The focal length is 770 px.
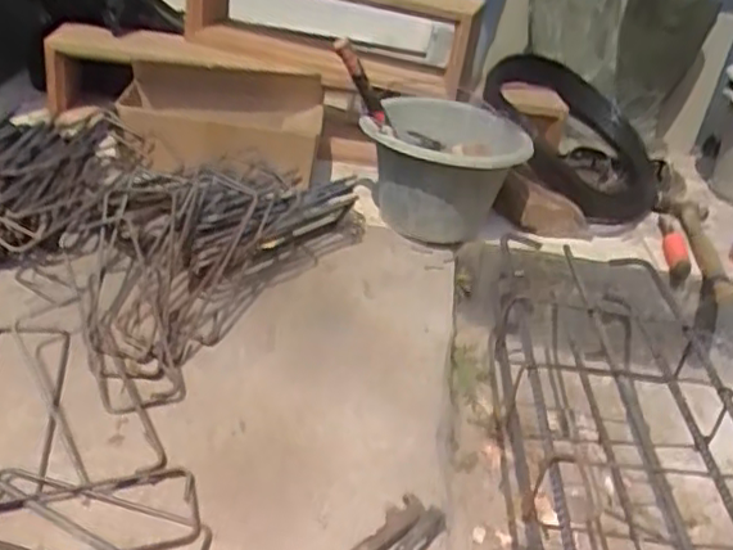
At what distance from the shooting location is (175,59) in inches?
44.62

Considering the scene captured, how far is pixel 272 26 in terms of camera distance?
1186 mm

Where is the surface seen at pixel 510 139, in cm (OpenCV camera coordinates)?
(19.4, -18.3, 103.5)

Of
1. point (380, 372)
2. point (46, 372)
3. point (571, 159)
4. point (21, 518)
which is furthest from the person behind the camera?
point (571, 159)

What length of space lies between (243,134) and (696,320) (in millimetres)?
707

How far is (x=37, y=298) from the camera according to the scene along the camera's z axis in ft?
3.107

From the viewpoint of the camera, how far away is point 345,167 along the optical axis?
123.5 centimetres

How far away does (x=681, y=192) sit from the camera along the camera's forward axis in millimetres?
1275

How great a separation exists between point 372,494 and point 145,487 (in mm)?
243

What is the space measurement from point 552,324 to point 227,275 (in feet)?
1.544

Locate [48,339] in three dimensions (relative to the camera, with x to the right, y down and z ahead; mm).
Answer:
(-375, 76, 912)

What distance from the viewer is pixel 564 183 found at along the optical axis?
1177 mm

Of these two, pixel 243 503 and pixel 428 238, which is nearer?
pixel 243 503

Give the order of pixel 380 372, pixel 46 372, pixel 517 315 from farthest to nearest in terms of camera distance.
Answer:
pixel 517 315, pixel 380 372, pixel 46 372

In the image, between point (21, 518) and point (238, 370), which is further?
point (238, 370)

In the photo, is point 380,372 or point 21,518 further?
point 380,372

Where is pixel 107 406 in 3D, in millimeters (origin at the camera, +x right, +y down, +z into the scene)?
(-295, 150, 882)

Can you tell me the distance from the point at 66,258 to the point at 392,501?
489mm

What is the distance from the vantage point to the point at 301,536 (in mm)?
808

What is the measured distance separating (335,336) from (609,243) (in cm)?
42.7

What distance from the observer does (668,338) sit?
1.149 metres

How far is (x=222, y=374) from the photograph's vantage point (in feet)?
3.071

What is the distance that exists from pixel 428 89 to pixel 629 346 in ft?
1.563
